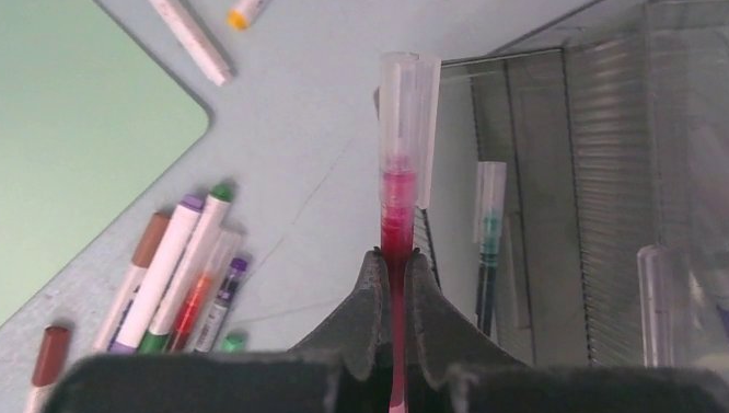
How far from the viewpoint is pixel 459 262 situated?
1.039 ft

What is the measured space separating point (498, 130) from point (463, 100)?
1.80 inches

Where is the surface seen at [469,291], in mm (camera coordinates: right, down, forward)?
(72, 59, 320)

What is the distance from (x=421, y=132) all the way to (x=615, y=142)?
0.311 feet

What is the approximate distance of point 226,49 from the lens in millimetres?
280

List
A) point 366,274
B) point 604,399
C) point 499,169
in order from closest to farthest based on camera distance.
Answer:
point 604,399
point 366,274
point 499,169

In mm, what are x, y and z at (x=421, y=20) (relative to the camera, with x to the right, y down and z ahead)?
(37, -118, 296)

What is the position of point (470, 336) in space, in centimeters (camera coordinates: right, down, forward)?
(1.9, 2.3, 8.1)

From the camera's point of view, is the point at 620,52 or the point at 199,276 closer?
the point at 620,52

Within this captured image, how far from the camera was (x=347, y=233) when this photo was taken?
303 millimetres

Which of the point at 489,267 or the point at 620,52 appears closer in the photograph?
the point at 620,52

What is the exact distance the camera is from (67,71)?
0.267 metres

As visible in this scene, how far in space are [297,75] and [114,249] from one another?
5.74 inches

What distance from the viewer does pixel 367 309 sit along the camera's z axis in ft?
0.317

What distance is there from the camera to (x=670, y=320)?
16.2 cm

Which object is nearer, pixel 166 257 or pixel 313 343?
pixel 313 343

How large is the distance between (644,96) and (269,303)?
23.3cm

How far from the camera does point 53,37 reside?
0.264 meters

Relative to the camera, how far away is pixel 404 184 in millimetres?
130

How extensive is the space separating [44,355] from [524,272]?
0.270 meters

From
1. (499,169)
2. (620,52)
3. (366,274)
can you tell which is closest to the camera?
(366,274)

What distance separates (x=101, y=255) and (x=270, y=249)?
9.4 cm

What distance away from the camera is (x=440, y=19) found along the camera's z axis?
29.8 centimetres
